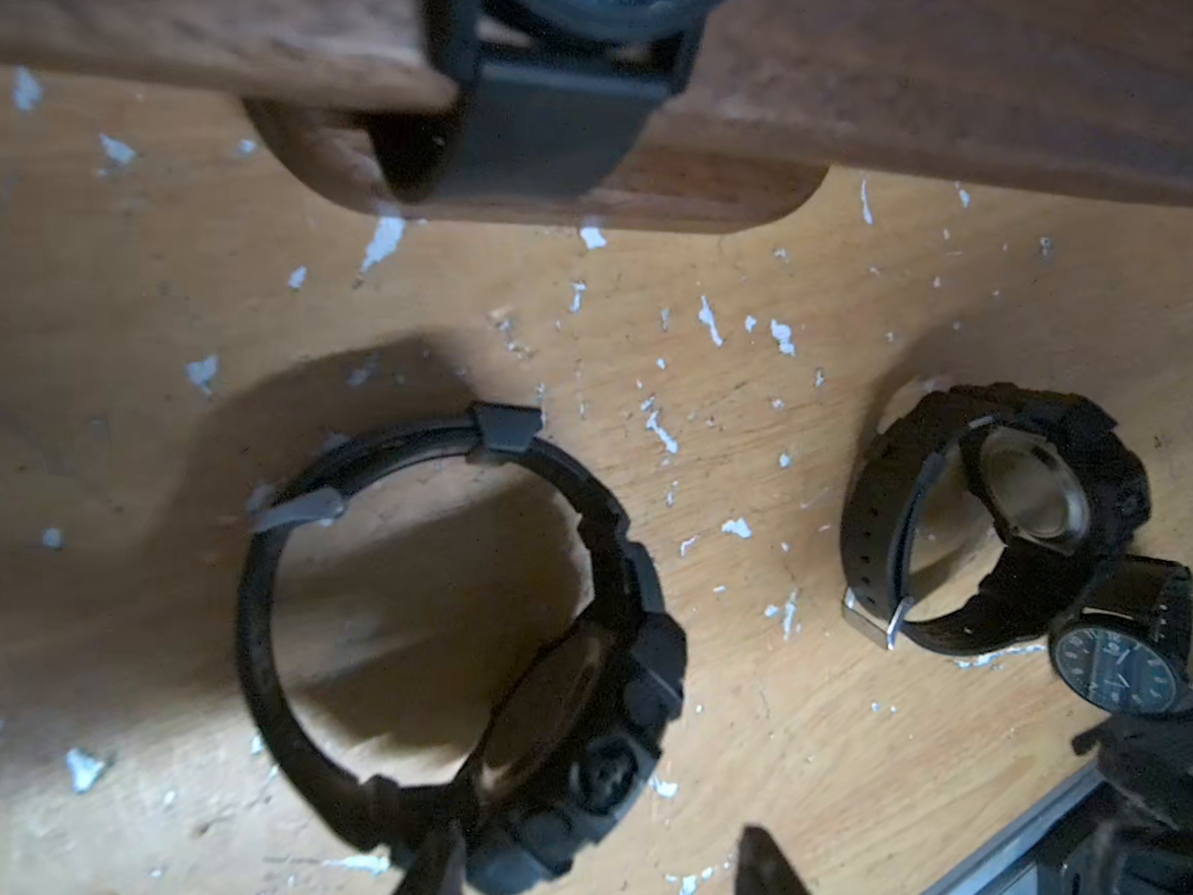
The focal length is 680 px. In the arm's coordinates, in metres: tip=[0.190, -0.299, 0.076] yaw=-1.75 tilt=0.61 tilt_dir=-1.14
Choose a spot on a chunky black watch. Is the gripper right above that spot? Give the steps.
Chunky black watch: pixel (463, 660)
Spot straight below the gripper: (438, 681)
Gap right in the picture ≈ 0.005 m
Gap up in the picture ≈ 0.004 m
Picture right, in the arm's axes = (cos(yaw), sin(yaw)) = (cos(-1.75), sin(-1.75)) = (-0.178, -0.984)
Picture up, in the arm's axes = (-sin(yaw), cos(yaw)) = (0.984, -0.178)
Move = gap right · picture right + gap up · picture up = 0.005 · (-0.178, -0.984) + 0.004 · (0.984, -0.178) = (0.003, -0.006) m
New position = tip + move = (0.190, -0.299) + (0.003, -0.006) = (0.193, -0.305) m
Length of the move = √(0.003² + (-0.006)²) = 0.007 m
Lined up (within 0.02 m)? 0.007 < 0.02, so yes
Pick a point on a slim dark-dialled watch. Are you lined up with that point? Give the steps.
Slim dark-dialled watch: pixel (1120, 664)
Spot straight below the gripper: (438, 681)
Gap right in the picture ≈ 0.246 m
Gap up in the picture ≈ -0.035 m, ignoring height (the point only appears above the landing spot because of the viewpoint)
Picture right, in the arm's axes = (cos(yaw), sin(yaw)) = (cos(-1.75), sin(-1.75)) = (-0.178, -0.984)
Picture up, in the arm's axes = (-sin(yaw), cos(yaw)) = (0.984, -0.178)
Move = gap right · picture right + gap up · picture up = 0.246 · (-0.178, -0.984) + (-0.035) · (0.984, -0.178) = (-0.078, -0.236) m
New position = tip + move = (0.190, -0.299) + (-0.078, -0.236) = (0.112, -0.535) m
Length of the move = √((-0.078)² + (-0.236)²) = 0.249 m
Lined up (within 0.02 m)? 0.249 ≥ 0.02, so no
